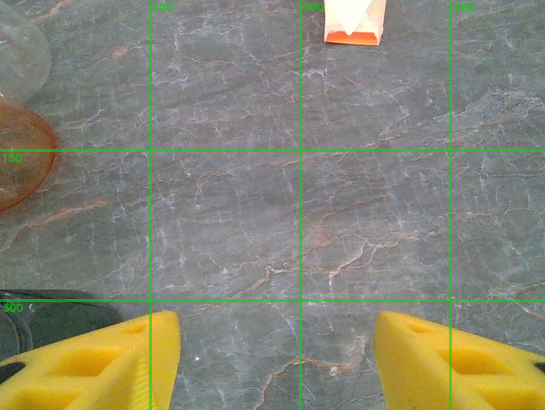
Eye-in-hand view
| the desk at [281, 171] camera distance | 0.285 meters |
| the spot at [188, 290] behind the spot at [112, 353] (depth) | 0.186 meters |
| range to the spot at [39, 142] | 0.311 meters |
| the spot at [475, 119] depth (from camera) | 0.291 meters |
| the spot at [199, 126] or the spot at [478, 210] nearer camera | the spot at [478, 210] |
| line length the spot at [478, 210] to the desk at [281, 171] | 0.161 meters |
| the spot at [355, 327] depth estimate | 0.238 meters |
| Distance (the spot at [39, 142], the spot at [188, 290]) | 0.206 meters |
